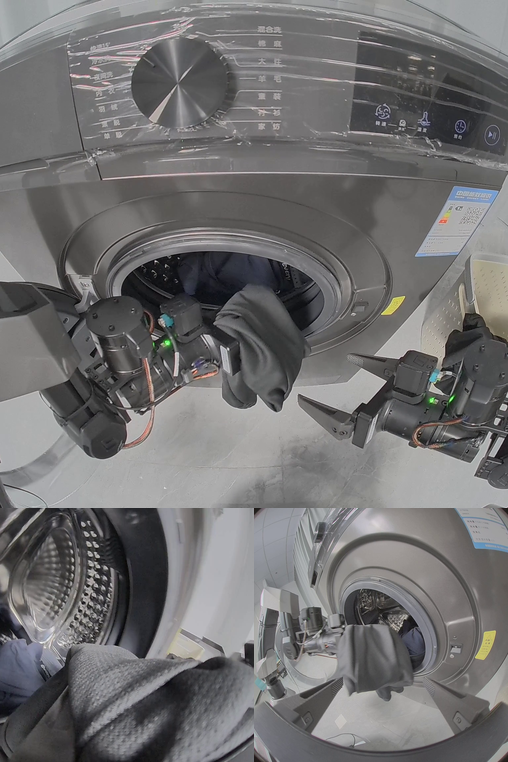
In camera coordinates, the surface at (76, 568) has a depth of 36.4 centimetres.
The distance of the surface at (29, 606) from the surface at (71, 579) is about 16.1 centimetres.
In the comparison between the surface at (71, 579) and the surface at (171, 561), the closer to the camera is the surface at (171, 561).
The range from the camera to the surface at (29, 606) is 27.8 centimetres.
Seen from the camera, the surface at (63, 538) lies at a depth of 27.5 centimetres.
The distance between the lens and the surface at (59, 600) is 38.0 centimetres.
